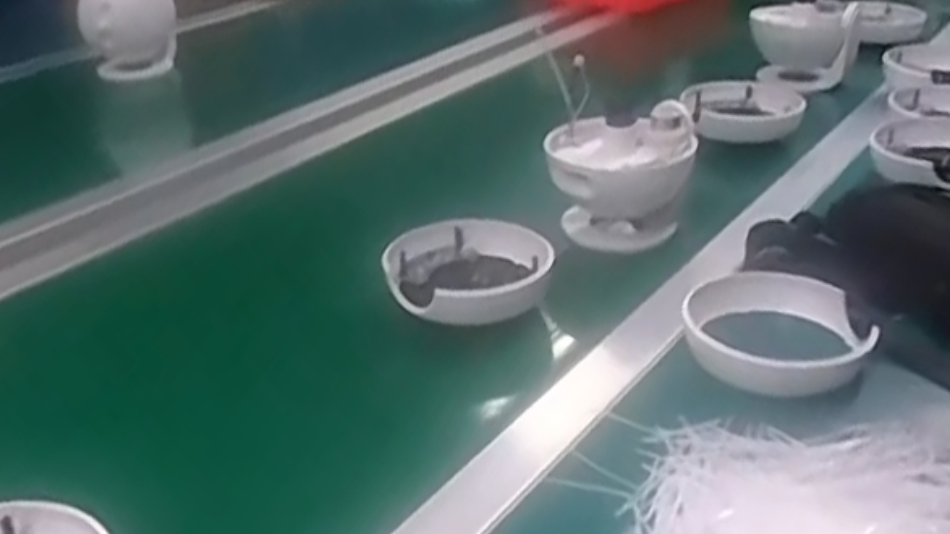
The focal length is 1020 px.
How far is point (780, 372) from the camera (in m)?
0.658
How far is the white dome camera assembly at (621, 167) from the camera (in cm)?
83.5
